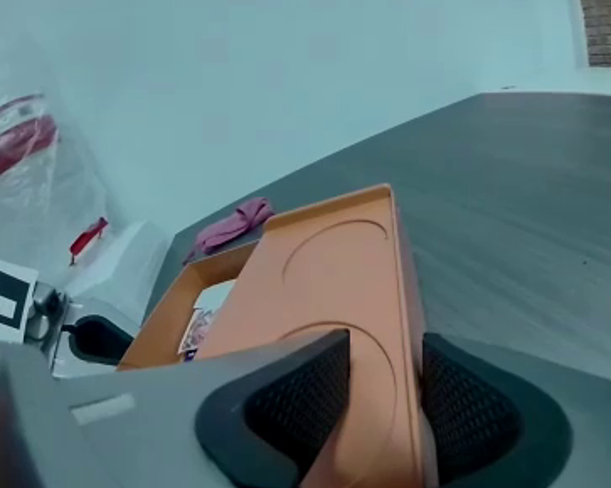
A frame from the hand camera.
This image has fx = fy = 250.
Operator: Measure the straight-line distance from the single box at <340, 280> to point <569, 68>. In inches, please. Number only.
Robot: 64.9
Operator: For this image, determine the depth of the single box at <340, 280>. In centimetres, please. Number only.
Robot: 14.1
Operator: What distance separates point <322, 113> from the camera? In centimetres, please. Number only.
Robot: 65.8
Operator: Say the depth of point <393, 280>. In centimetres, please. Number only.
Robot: 12.4
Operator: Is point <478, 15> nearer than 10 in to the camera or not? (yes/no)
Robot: no
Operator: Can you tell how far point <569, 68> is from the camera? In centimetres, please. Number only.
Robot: 63.0
